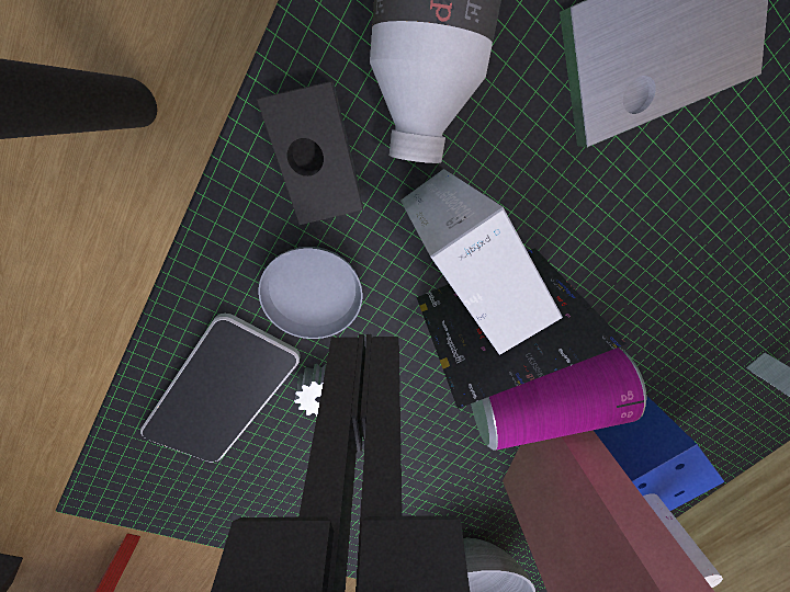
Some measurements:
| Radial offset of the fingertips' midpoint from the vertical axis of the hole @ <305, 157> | 0.056 m |
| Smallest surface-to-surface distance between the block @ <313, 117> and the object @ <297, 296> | 0.022 m |
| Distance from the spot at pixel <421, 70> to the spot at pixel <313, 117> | 0.060 m |
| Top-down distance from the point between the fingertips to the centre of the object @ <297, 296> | 0.058 m |
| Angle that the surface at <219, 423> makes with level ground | 0° |
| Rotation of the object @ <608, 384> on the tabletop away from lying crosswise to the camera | 10° |
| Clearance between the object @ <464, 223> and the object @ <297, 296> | 0.053 m |
